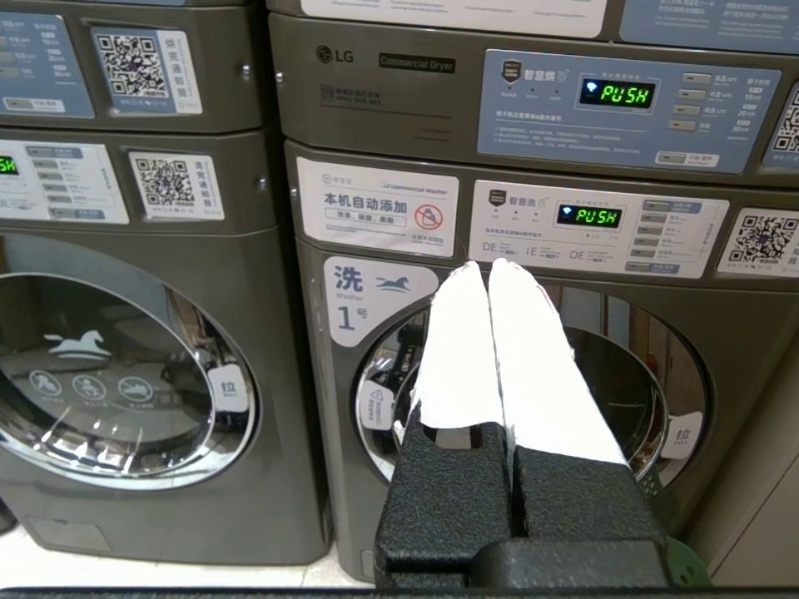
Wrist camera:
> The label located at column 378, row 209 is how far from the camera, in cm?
64.2 centimeters
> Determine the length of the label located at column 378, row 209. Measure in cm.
18.9 centimeters
